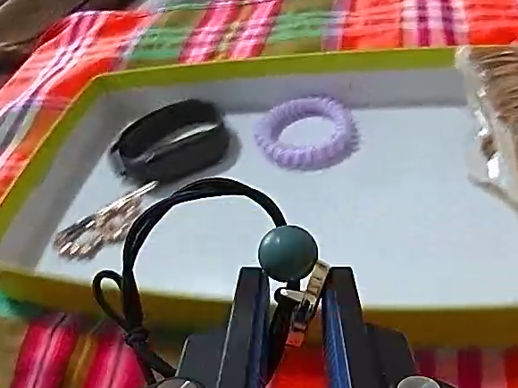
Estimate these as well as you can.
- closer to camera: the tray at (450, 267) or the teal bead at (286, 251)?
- The teal bead.
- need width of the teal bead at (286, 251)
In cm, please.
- Approximately 1.3 cm.
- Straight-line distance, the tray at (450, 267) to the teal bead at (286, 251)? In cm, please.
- Approximately 11.7 cm.
